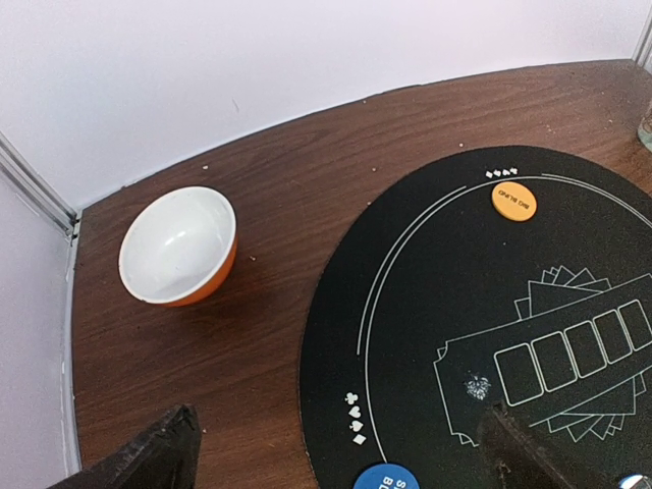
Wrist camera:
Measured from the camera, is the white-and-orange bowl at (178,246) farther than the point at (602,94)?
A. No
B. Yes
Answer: A
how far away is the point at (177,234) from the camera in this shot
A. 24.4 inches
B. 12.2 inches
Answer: B
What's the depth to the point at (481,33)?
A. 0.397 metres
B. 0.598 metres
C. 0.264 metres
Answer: A
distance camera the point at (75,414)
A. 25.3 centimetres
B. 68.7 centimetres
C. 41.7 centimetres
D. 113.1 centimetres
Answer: A
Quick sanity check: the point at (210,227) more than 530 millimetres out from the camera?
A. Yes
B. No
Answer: B
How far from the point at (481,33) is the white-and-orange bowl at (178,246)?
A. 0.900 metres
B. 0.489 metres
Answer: B
